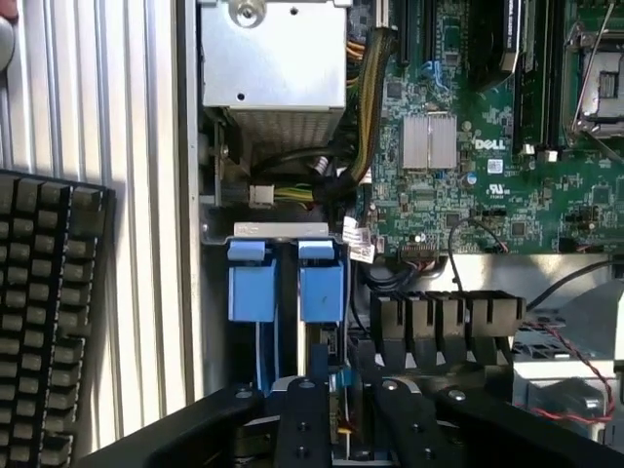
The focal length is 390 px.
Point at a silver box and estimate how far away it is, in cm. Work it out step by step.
Pixel: (274, 54)
Edges: (203, 76), (345, 76)
Apparent size = 345 - 203 = 142 px
Actual size ≈ 6.2 cm
Distance from the camera = focal length * actual size / apparent size = 390 * 6.2 / 142 = 17.0 cm
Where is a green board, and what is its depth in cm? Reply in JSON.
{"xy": [538, 194], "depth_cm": 32.7}
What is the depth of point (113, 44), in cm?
32.3
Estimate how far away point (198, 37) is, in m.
0.17
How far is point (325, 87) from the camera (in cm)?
16.8
